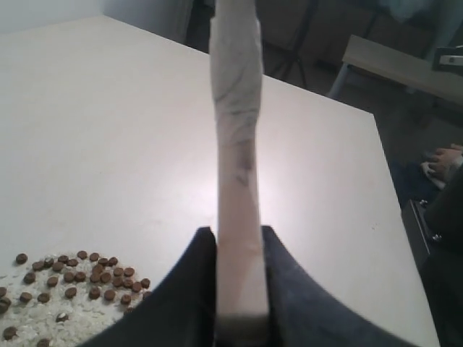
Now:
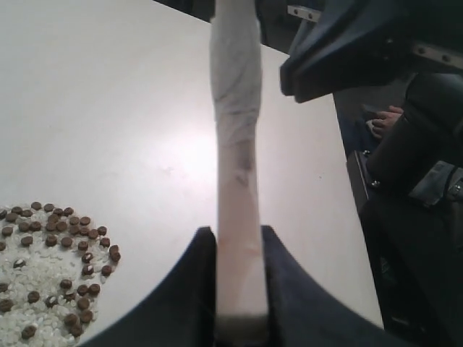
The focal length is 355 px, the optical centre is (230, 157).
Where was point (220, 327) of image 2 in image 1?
on the gripper
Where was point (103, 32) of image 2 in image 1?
[152, 81]
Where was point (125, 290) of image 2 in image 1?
out of view
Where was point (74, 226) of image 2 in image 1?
[118, 278]
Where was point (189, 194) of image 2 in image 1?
hidden
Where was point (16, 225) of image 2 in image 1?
[61, 275]
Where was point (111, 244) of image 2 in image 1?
hidden
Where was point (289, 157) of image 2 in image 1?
[337, 205]
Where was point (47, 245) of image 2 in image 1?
[90, 298]
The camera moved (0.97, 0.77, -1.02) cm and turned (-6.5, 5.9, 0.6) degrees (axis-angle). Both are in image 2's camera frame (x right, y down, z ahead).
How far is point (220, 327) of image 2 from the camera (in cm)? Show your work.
Same point in image 1: it moves with the camera, so can't triangulate
Estimated depth ≈ 7.8 cm
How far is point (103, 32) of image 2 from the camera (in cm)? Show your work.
Same point in image 1: (152, 81)
Lens distortion: small
Corrected for the turn = (152, 81) rotated by (6.5, -5.9, -0.6) degrees = (108, 36)
Disparity in x = 108 - 103 = 5 px, too small to triangulate
Estimated depth ≈ 58.9 cm
